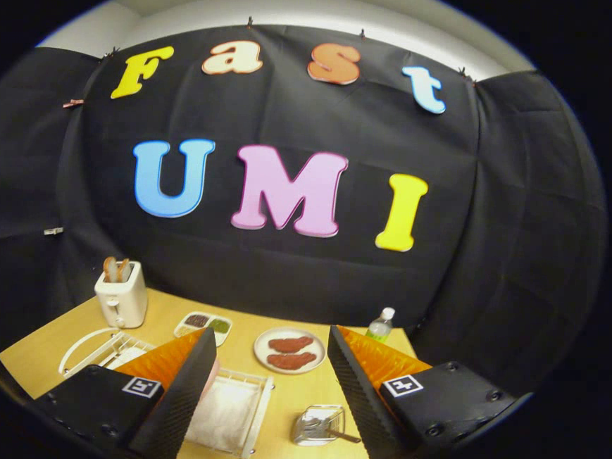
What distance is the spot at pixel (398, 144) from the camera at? Close to 66.9 centimetres.
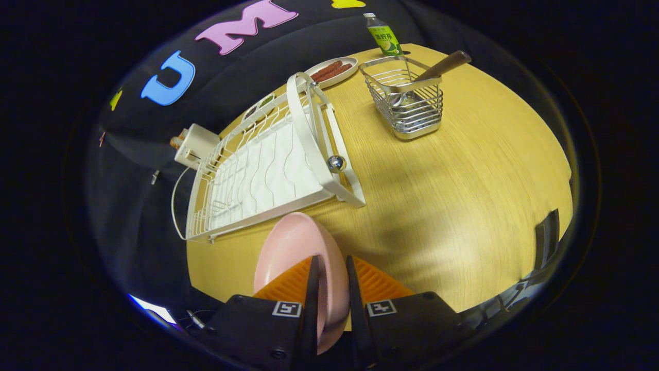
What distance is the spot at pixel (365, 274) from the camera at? Close to 10.6 centimetres.
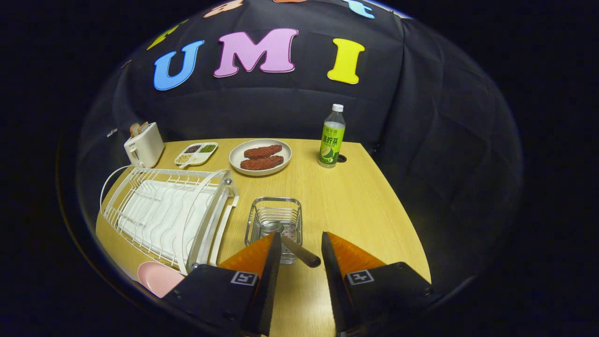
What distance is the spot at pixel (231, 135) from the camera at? Close to 61.2 centimetres.
